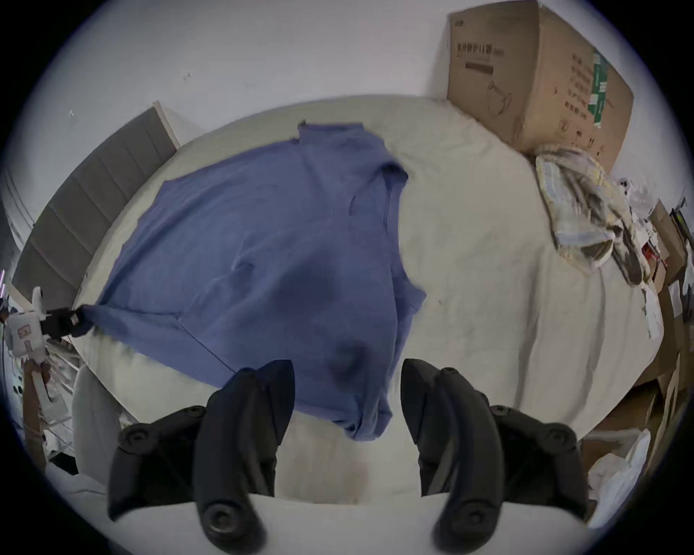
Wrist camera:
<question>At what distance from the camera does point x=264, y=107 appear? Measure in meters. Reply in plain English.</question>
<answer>Looking through the camera, point x=264, y=107 is about 0.729 m away.</answer>
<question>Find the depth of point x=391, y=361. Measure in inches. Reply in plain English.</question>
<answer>From the lens, point x=391, y=361 is about 6.7 in away.</answer>
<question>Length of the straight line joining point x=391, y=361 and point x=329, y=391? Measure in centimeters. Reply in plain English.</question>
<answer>From point x=391, y=361 to point x=329, y=391 it is 6.1 cm.</answer>
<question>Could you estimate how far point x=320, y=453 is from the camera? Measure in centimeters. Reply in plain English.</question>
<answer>The depth of point x=320, y=453 is 12.1 cm.</answer>
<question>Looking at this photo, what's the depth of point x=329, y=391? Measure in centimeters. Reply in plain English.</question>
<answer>The distance from the camera to point x=329, y=391 is 16.3 cm.</answer>
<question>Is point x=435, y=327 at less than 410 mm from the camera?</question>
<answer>Yes.</answer>
